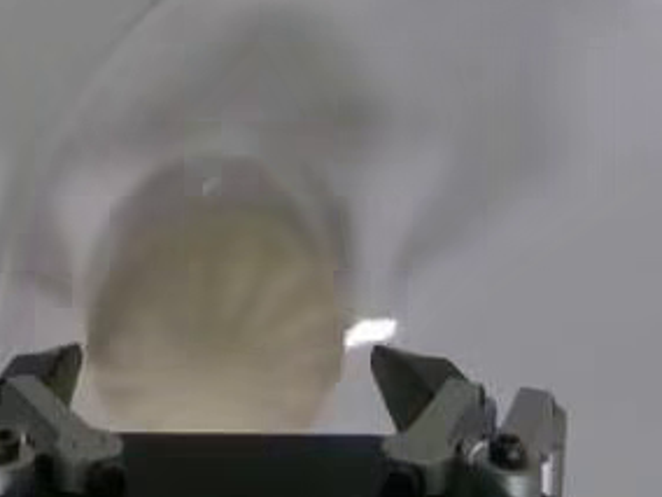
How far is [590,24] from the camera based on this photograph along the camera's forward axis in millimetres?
266

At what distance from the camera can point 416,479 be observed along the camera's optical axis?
0.528 feet

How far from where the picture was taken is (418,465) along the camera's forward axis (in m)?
0.160

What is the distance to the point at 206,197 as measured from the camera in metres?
0.259

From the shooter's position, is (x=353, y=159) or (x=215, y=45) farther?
(x=353, y=159)

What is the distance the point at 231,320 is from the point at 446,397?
71mm

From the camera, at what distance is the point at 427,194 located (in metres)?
0.273

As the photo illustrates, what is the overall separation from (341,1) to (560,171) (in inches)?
3.74

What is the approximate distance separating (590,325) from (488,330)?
35 millimetres

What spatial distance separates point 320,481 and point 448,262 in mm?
132

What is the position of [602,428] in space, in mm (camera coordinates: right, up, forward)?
(91, -61, 291)

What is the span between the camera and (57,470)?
14.7 centimetres

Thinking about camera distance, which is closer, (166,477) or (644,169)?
(166,477)

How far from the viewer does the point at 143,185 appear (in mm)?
250

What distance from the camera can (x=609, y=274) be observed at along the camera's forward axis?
0.285 m

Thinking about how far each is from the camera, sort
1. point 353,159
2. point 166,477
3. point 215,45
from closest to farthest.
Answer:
1. point 166,477
2. point 215,45
3. point 353,159

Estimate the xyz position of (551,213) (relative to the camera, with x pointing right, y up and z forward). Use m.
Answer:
(0.073, 0.013, 0.280)

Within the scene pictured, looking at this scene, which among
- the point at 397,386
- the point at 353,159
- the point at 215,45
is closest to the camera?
the point at 397,386

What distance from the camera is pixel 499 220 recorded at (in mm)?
278

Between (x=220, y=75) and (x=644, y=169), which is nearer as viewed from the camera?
(x=220, y=75)

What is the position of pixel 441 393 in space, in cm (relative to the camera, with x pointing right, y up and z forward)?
(2.5, -3.4, 19.6)

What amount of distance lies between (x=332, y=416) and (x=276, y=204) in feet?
0.257

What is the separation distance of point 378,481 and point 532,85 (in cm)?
15.9
